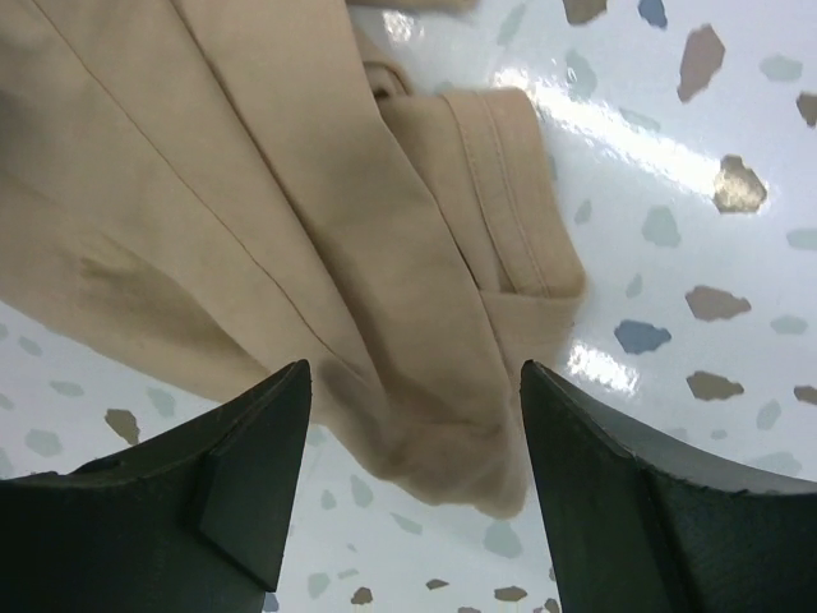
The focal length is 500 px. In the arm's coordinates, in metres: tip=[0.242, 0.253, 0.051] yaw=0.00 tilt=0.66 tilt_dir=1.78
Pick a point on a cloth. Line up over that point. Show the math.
Cloth: at (236, 198)
Going straight down, the gripper lands at: (423, 356)
Gap right in the image: about -0.057 m
Gap up in the image: about 0.051 m
Image right, in the arm's axes = (cos(yaw), sin(yaw)) = (cos(0.00), sin(0.00)) = (1.000, 0.000)
Image up, in the arm's axes = (-sin(yaw), cos(yaw)) = (0.000, 1.000)
Move = gap right * image right + gap up * image up = -0.057 * (1.000, 0.000) + 0.051 * (0.000, 1.000) = (-0.057, 0.051) m
New position = tip + move = (0.242, 0.253) + (-0.057, 0.051) = (0.185, 0.304) m
Distance to move = sqrt((-0.057)^2 + 0.051^2) = 0.076 m
Lined up to begin with (within 0.02 m)? 0.076 >= 0.02, so no
